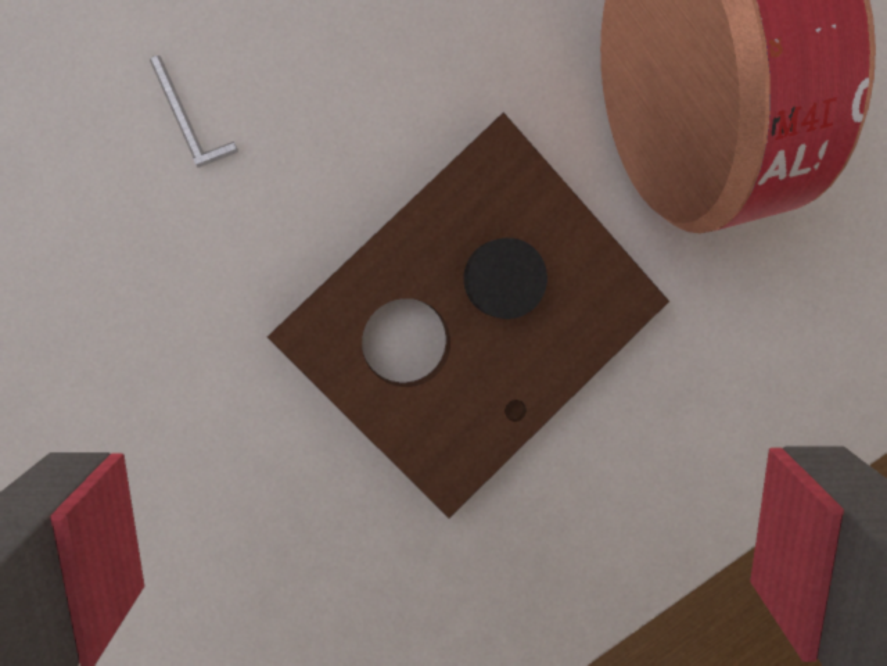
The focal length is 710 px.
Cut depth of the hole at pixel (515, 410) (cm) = 0.4
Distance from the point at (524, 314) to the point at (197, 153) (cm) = 11.3
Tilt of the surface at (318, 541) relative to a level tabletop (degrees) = 0
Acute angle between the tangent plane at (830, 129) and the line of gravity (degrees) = 53
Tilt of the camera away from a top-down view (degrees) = 9
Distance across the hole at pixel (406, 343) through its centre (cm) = 2.8
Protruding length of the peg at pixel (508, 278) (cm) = 0.9
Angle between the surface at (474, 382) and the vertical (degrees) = 90
